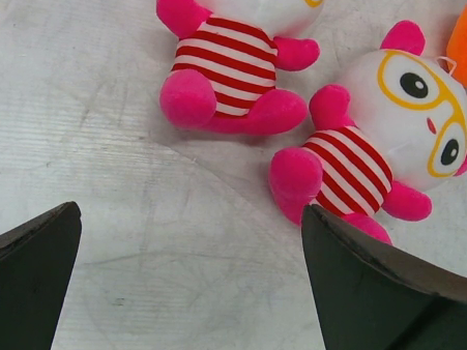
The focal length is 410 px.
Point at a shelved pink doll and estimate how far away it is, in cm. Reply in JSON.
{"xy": [392, 135], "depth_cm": 29.6}
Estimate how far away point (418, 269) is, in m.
0.086
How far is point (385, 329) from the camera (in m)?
0.081
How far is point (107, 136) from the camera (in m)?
0.324
